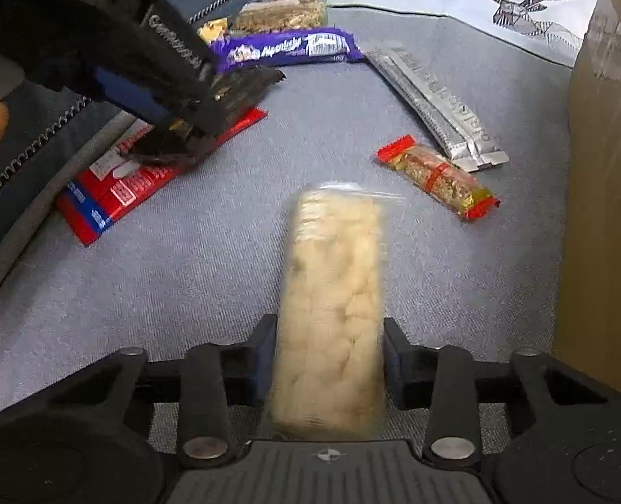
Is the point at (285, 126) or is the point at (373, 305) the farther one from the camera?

the point at (285, 126)

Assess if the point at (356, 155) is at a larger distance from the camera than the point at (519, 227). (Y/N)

Y

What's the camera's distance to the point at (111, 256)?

8.3 inches

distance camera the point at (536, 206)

8.5 inches

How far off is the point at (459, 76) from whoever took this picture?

11.4 inches

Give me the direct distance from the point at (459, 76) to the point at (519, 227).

5.8 inches

